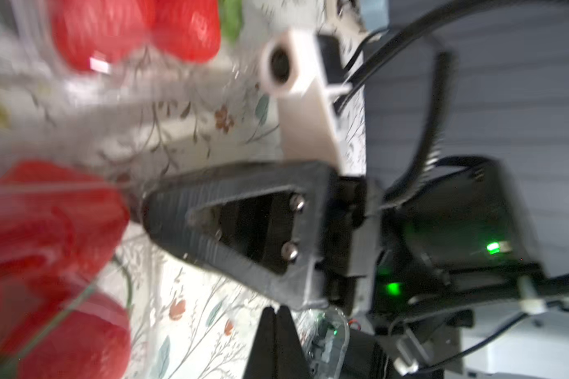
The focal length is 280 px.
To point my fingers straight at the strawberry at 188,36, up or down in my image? up
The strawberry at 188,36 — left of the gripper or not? yes
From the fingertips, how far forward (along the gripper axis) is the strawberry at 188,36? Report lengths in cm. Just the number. 6.7
